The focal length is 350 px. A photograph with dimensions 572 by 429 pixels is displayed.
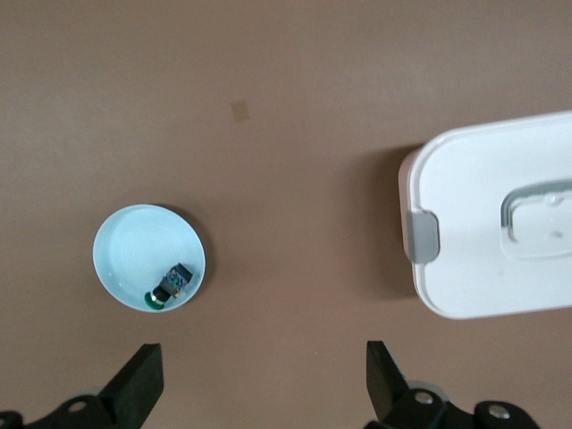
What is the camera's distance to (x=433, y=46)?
513 mm

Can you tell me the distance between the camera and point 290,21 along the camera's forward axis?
508mm

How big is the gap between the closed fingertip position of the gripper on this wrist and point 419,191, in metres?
0.31

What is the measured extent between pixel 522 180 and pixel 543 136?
0.173ft

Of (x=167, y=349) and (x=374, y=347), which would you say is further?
(x=167, y=349)

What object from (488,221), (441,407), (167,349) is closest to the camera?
(441,407)

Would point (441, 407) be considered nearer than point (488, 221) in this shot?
Yes

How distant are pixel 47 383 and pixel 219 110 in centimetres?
59.6

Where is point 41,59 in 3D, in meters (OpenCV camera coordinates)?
(-0.376, -0.242, 0.522)

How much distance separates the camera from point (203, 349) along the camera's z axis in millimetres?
623

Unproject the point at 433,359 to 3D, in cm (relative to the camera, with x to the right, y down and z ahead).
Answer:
(26.3, 25.6, 62.3)

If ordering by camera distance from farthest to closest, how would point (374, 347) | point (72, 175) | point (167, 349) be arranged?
point (167, 349)
point (72, 175)
point (374, 347)

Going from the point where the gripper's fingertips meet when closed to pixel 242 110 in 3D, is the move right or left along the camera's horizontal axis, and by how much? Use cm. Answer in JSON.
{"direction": "left", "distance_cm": 6.1}

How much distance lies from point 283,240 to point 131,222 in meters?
0.25

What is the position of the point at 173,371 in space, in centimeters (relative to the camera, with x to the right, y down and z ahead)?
(-21.1, 28.1, 63.3)

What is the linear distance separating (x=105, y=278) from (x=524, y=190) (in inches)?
24.68

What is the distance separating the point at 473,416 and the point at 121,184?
57.6 cm

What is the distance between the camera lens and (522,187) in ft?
1.32

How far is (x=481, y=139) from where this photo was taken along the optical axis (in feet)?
1.28

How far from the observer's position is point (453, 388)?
2.085 ft

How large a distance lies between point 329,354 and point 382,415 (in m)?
0.54

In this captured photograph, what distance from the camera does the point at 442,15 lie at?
0.50 metres

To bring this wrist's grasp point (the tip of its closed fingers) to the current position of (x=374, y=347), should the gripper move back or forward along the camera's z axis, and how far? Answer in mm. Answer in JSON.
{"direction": "back", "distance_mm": 23}

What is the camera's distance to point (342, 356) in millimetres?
623

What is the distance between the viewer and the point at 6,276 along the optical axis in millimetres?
597

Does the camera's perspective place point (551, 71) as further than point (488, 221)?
Yes

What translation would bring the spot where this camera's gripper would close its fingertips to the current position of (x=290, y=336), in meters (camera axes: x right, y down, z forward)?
(0.012, 0.148, 0.451)
